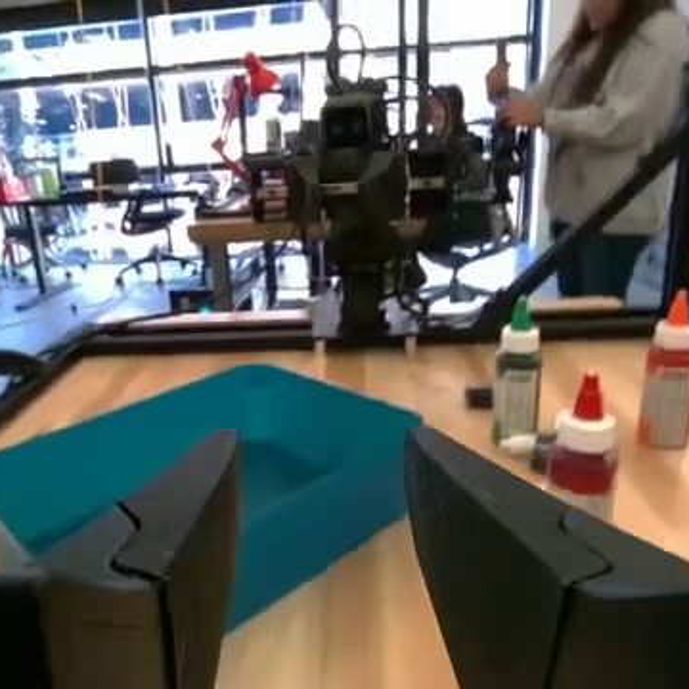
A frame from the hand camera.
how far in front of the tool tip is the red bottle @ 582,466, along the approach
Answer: 187 millimeters
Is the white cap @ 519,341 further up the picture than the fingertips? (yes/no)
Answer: yes
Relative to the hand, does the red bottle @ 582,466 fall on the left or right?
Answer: right
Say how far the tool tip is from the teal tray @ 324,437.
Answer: 366 millimeters
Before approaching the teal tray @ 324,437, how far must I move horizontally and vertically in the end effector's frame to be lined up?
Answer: right by 30 millimeters / down by 167 millimeters
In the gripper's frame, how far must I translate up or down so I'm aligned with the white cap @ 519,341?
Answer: down by 96 millimeters
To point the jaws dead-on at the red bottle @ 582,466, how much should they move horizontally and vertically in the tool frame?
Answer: right by 153 millimeters / down by 112 millimeters
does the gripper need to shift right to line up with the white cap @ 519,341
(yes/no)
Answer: yes
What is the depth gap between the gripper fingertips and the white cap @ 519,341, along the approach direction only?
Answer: 341 millimeters
